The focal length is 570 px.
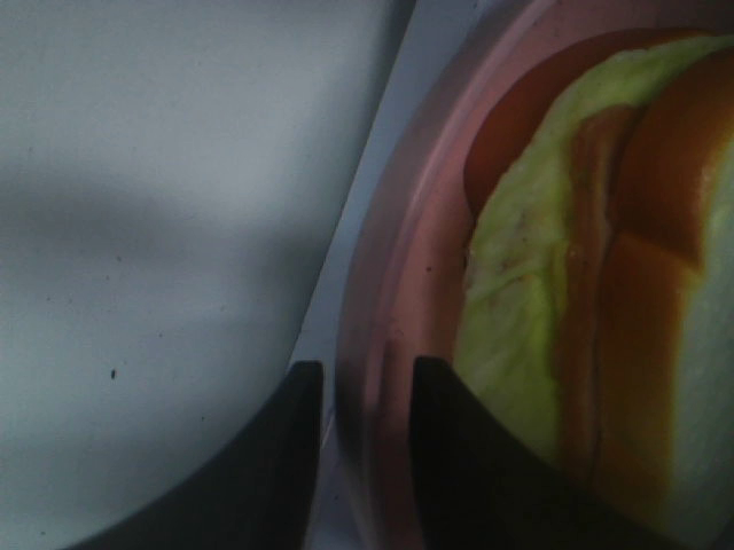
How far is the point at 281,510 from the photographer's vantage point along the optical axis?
7.2cm

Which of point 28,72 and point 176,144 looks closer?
point 28,72

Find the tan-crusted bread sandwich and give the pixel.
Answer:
(642,287)

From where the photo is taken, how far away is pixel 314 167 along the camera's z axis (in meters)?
0.189

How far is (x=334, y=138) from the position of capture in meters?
0.190

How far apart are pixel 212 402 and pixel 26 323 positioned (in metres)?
0.062

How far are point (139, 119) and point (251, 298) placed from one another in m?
0.065

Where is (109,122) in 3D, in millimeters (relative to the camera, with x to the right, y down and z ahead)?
(-68, -35, 154)

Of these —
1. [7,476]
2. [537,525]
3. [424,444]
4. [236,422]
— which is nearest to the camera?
[537,525]

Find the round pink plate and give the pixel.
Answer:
[391, 265]

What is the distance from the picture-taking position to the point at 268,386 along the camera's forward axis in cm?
20.1

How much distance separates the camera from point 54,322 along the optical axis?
159 millimetres

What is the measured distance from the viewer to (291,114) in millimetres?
180

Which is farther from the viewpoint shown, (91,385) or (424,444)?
(91,385)

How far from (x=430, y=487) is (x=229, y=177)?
0.110 m

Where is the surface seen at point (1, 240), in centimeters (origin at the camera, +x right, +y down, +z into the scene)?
(-9.3, -0.3, 14.8)

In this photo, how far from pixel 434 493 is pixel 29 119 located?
0.130 metres

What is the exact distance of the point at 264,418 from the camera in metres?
0.091

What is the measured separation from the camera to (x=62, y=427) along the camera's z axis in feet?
0.552
